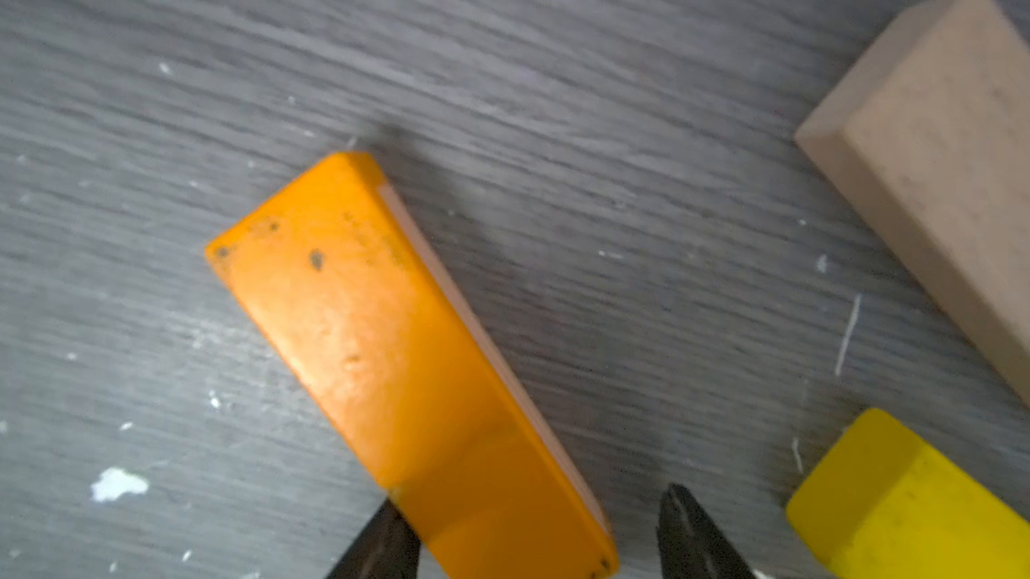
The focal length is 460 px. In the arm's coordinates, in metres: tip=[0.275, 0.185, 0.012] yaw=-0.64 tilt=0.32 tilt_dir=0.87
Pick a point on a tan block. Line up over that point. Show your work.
Tan block: pixel (951, 142)
Going straight down, the gripper lands at: (555, 505)
Error right in the picture ≈ 0.062 m
Error up in the picture ≈ 0.069 m
Picture right, in the arm's axes = (cos(yaw), sin(yaw)) = (cos(-0.64), sin(-0.64)) = (0.802, -0.597)
Picture up, in the arm's axes = (-sin(yaw), cos(yaw)) = (0.597, 0.802)
Move = error right × picture right + error up × picture up = 0.062 × (0.802, -0.597) + 0.069 × (0.597, 0.802) = (0.091, 0.018) m
Target = tip + move = (0.275, 0.185) + (0.091, 0.018) = (0.366, 0.203) m
Length of the move = √(0.091² + 0.018²) = 0.093 m
Lined up already (within 0.02 m)? 0.093 ≥ 0.02, so no
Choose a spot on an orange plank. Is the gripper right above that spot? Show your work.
Orange plank: pixel (330, 269)
Going straight down, the gripper lands at: (555, 505)
Error right in the picture ≈ -0.037 m
Error up in the picture ≈ 0.050 m
Picture right, in the arm's axes = (cos(yaw), sin(yaw)) = (cos(-0.64), sin(-0.64)) = (0.802, -0.597)
Picture up, in the arm's axes = (-sin(yaw), cos(yaw)) = (0.597, 0.802)
Move = error right × picture right + error up × picture up = -0.037 × (0.802, -0.597) + 0.050 × (0.597, 0.802) = (0.000, 0.062) m
Target = tip + move = (0.275, 0.185) + (0.000, 0.062) = (0.275, 0.247) m
Length of the move = √(0.000² + 0.062²) = 0.062 m
Lined up (within 0.02 m)? 0.062 ≥ 0.02, so no
